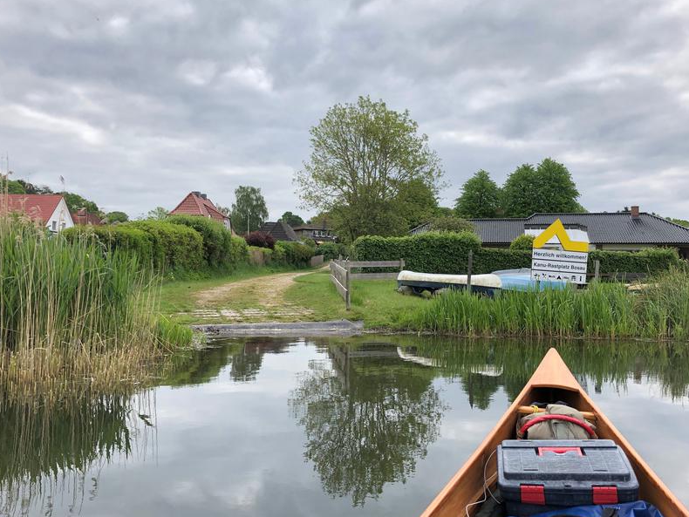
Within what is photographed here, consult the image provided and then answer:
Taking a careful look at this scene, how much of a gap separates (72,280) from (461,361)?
5821 millimetres

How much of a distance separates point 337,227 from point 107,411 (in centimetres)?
3056

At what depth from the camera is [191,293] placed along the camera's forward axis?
55.1ft

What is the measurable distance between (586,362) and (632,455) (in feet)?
20.3

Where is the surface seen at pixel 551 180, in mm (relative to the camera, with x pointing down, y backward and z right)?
(-8327, -61242, 21972)

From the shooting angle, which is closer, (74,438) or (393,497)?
(393,497)

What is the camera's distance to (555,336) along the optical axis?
11.8 m

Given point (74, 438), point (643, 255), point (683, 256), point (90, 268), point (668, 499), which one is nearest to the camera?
point (668, 499)

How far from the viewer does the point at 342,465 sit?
181 inches

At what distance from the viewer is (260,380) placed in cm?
779

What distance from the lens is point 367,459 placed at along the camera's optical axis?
4.72 metres

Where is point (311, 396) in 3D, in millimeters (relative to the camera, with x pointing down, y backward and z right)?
(1612, -6878, -381)

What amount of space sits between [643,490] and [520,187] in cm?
6208

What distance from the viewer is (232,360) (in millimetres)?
9320

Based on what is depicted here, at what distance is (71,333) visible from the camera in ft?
22.9

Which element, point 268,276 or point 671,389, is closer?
point 671,389

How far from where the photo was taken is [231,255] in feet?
88.6

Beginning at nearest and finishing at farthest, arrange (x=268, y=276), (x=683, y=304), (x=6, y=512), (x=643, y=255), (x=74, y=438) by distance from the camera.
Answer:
(x=6, y=512)
(x=74, y=438)
(x=683, y=304)
(x=643, y=255)
(x=268, y=276)

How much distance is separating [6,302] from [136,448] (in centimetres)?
270

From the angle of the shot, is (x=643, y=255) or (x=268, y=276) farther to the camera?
(x=268, y=276)

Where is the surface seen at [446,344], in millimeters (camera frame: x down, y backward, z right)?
(1658, -11218, 1955)

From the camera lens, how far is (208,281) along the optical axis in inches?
865

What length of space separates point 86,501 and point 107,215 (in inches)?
198
